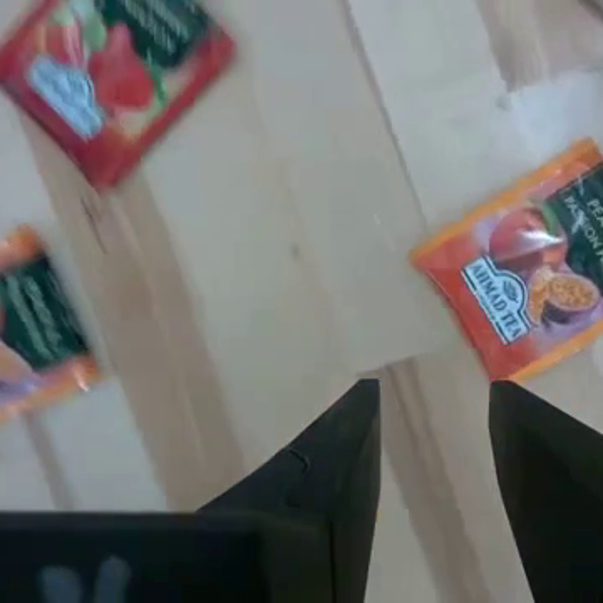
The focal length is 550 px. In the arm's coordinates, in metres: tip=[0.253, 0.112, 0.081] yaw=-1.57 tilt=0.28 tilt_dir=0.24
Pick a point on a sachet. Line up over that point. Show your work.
Sachet: pixel (546, 275)
Spot straight below the gripper: (429, 331)
Offset right in the image ≈ 0.043 m
Offset up in the image ≈ 0.021 m
Image right, in the arm's axes = (cos(yaw), sin(yaw)) = (cos(-1.57), sin(-1.57)) = (0.001, -1.000)
Image up, in the arm's axes = (-sin(yaw), cos(yaw)) = (1.000, 0.001)
Move = offset right · image right + offset up · image up = 0.043 · (0.001, -1.000) + 0.021 · (1.000, 0.001) = (0.021, -0.043) m
Goal = tip + move = (0.253, 0.112) + (0.021, -0.043) = (0.274, 0.069) m
Length of the move = √(0.021² + (-0.043)²) = 0.048 m
Lined up before moving (within 0.02 m)? 0.048 ≥ 0.02, so no
